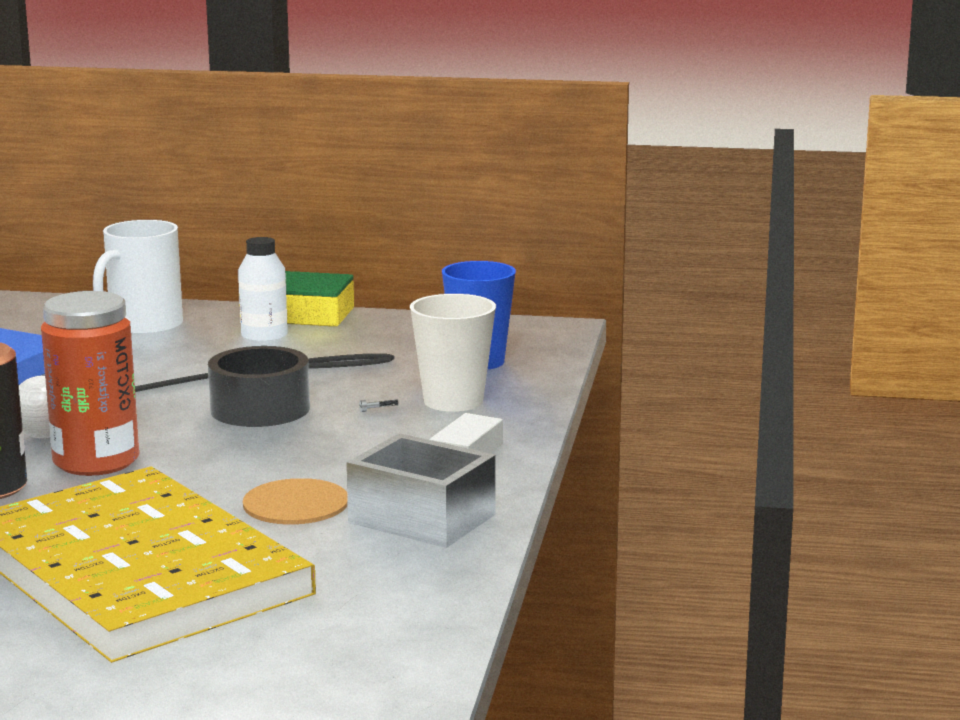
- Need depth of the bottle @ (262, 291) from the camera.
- around 187 cm
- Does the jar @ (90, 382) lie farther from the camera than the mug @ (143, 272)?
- no
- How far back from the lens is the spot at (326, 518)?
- around 144 cm
